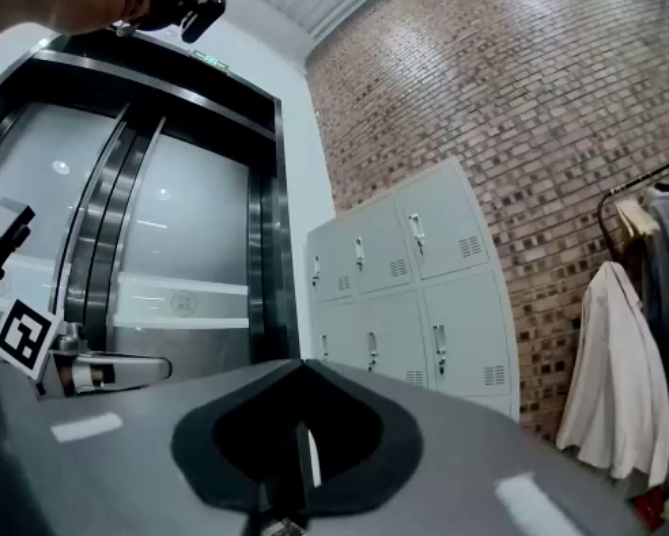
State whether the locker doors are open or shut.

All shut

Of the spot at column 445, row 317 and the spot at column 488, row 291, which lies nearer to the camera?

spot at column 488, row 291

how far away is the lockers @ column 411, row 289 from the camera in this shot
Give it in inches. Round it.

30

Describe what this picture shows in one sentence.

A wide-angle view from a gripper shows frosted glass double doors with dark metal frames, a bank of pale grey lockers against a brick-patterned wall, and clothes hanging on a rack at the right.

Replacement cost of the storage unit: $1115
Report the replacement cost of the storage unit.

$1115

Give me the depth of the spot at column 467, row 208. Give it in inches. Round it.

24

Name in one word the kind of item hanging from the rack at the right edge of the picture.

Clothing

